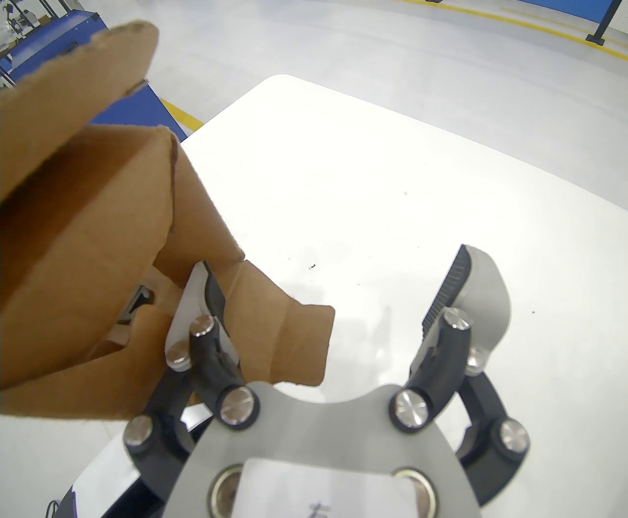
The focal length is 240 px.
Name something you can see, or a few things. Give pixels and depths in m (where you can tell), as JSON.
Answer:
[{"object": "table", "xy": [368, 171], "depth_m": 0.450}, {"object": "carton", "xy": [99, 236]}]

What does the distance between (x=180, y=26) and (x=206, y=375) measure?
14.347ft

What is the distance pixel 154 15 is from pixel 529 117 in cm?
496.7

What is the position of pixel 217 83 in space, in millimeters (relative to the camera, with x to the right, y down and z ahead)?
(-906, -1446, 2025)

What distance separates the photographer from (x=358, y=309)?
0.34 meters

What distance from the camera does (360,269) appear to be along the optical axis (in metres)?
0.36

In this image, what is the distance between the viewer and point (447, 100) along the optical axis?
1.50 meters

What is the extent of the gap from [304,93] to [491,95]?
154.5 cm

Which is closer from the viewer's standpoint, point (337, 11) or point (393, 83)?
point (393, 83)

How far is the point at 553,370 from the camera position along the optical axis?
0.27 m

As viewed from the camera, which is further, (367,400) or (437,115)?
(437,115)

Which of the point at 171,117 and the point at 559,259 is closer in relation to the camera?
the point at 559,259

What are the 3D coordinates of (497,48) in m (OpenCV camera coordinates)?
(1.334, -1.499, 1.687)

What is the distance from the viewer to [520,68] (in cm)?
155.1

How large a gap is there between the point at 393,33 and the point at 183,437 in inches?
109.40

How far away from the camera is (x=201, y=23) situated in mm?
2762

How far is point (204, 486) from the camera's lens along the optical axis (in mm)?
46

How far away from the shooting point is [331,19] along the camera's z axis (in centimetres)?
225.9
